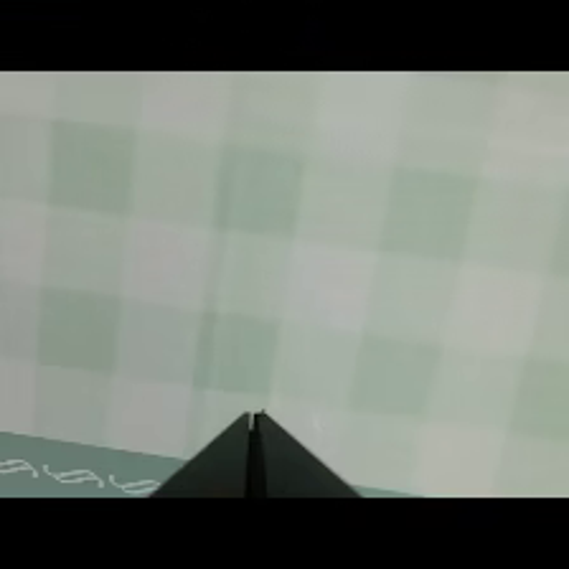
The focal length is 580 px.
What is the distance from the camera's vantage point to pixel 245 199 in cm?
28.9

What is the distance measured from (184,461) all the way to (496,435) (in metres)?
0.166

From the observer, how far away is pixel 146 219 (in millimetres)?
295

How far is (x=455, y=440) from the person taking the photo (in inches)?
12.00

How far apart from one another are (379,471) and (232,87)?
21.0cm

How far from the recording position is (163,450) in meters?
0.317

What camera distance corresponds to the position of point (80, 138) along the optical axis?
28.8cm

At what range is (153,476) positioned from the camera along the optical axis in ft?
1.059

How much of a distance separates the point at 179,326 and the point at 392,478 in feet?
0.459

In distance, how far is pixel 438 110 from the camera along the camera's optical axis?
0.898ft

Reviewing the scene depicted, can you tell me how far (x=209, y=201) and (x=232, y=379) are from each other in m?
0.093

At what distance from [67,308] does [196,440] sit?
0.324 ft

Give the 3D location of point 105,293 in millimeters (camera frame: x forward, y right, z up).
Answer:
(304, -74, 12)

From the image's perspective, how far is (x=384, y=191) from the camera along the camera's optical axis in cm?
28.3

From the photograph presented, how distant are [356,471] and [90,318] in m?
0.164

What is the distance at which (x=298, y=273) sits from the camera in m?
0.295

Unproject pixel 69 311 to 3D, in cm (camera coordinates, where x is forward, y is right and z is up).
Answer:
(30.7, -9.3, 0.3)

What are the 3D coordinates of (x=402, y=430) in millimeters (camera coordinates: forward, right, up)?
(306, 82, -60)
